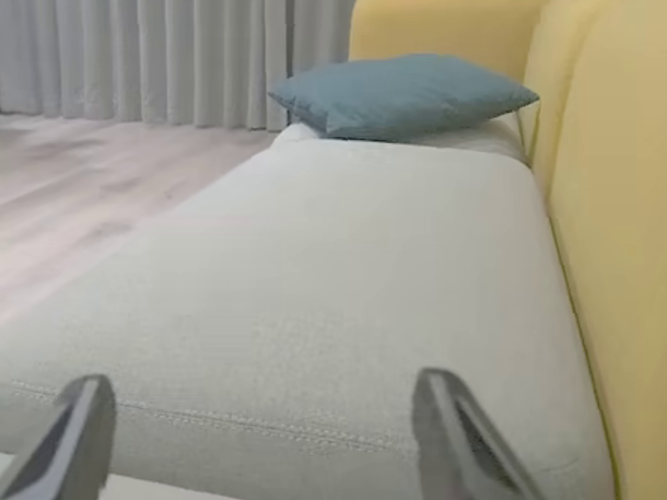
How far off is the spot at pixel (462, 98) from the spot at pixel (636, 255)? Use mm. 1064 millimetres
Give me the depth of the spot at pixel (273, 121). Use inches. 155.2 inches
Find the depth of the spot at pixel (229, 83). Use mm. 3926 millimetres
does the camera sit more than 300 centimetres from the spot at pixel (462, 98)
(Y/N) N
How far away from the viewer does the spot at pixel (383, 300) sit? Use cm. 73.0 centimetres
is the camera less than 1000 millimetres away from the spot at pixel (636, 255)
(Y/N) Y
